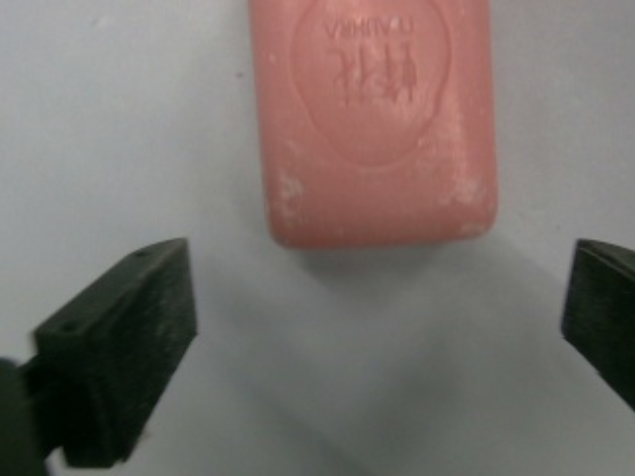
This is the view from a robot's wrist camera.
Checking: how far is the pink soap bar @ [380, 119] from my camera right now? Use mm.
Around 89 millimeters

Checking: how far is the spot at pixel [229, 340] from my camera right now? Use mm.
Around 128 millimeters

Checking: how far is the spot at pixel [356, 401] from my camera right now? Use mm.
Around 125 millimeters

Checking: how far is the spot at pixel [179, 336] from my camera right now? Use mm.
Around 86 millimeters

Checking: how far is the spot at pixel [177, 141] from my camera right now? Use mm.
Around 124 millimeters

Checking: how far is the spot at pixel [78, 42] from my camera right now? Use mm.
Around 125 millimeters

